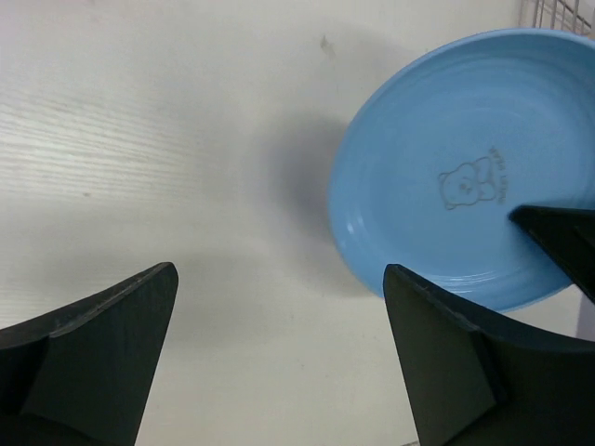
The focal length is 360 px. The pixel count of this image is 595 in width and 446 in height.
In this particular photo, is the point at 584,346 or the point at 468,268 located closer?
the point at 584,346

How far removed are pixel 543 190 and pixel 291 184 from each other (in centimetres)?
19.8

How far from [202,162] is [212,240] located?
2.58 inches

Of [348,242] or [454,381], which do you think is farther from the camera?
[348,242]

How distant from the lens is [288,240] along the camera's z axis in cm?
34.5

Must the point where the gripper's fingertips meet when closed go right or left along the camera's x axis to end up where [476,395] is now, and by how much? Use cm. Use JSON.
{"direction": "right", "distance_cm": 4.4}

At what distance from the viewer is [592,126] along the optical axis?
21.8 centimetres

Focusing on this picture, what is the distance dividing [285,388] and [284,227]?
161 mm

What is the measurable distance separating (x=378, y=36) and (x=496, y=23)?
21.3cm

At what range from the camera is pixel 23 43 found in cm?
23.4

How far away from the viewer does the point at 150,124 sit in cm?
27.6

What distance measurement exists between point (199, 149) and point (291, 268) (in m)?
0.139

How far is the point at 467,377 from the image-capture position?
0.080m

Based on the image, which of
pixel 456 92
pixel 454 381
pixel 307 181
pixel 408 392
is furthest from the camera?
pixel 307 181

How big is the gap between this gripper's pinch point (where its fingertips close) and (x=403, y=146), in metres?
0.137

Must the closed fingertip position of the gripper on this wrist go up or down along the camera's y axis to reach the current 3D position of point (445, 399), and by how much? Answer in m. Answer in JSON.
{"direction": "down", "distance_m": 0.026}

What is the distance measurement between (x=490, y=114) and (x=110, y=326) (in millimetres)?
238

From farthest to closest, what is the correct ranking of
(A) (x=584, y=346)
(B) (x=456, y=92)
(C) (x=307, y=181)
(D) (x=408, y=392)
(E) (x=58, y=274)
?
(C) (x=307, y=181) → (E) (x=58, y=274) → (B) (x=456, y=92) → (D) (x=408, y=392) → (A) (x=584, y=346)

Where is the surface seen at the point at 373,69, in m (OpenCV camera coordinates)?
(0.083, -0.167, 0.378)

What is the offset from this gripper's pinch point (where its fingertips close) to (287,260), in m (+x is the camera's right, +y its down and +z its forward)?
(0.000, 0.013, 0.197)

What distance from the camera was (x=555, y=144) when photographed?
229 millimetres

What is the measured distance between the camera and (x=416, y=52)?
1.335ft

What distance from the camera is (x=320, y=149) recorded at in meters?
0.354

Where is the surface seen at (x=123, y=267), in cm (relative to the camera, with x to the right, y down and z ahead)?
(-13.0, 2.9, 27.6)

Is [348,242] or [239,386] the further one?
[239,386]

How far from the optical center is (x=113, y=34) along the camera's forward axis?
259 mm

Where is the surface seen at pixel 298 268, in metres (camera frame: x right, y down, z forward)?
(0.005, 0.039, 0.354)
